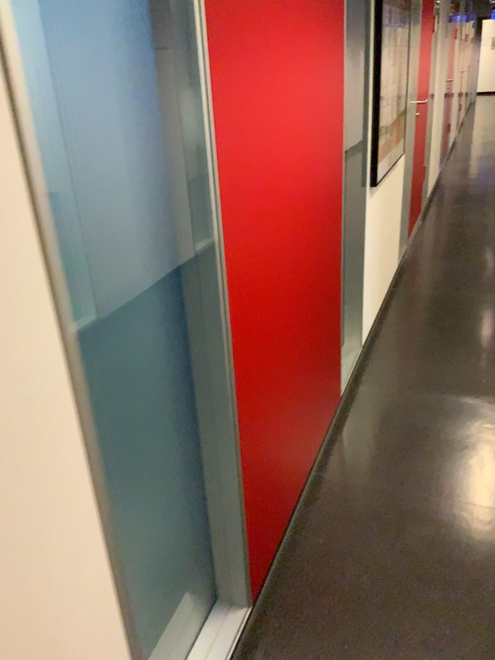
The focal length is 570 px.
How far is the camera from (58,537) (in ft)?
2.33

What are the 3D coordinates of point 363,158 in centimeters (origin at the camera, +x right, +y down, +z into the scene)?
(49, -72, 239)

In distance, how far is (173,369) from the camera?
1.20 m

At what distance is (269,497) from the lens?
1.65 m

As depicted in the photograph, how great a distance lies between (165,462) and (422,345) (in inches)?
81.2

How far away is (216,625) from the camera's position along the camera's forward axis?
1445 mm

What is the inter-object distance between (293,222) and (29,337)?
105cm

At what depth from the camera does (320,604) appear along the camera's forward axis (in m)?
1.58

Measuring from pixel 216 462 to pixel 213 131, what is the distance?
72 centimetres

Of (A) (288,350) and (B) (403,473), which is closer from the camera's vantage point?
(A) (288,350)

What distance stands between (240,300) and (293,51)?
0.66 metres

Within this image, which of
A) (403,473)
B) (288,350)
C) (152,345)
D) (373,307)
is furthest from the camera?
(373,307)

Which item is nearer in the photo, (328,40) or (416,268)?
(328,40)

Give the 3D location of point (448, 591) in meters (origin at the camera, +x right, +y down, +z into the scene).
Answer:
(0.56, 0.73, 1.60)

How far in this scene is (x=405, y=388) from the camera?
2588 millimetres

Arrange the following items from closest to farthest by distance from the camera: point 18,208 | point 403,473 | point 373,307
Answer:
1. point 18,208
2. point 403,473
3. point 373,307

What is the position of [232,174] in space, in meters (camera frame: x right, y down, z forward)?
(-0.03, -0.30, 1.11)

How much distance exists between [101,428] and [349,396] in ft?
5.82

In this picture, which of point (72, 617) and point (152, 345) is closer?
point (72, 617)

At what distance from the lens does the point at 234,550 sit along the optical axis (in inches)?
55.9

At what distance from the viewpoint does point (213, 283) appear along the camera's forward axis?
1109mm

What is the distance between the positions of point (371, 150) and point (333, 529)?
63.7 inches

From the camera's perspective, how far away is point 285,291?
155 cm
